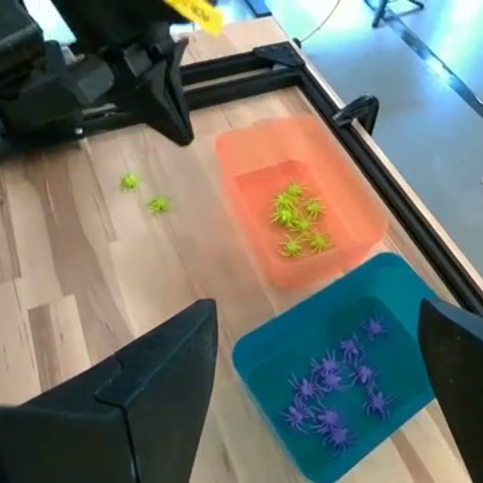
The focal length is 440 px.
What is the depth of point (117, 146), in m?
0.553
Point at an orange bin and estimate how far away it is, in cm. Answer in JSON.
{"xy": [282, 152], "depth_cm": 55.9}
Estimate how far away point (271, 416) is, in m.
0.380
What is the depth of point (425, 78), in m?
2.131
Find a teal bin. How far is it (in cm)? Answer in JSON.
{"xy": [380, 290], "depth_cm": 44.7}
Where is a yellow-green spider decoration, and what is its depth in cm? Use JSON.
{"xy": [160, 203], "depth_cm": 50.7}
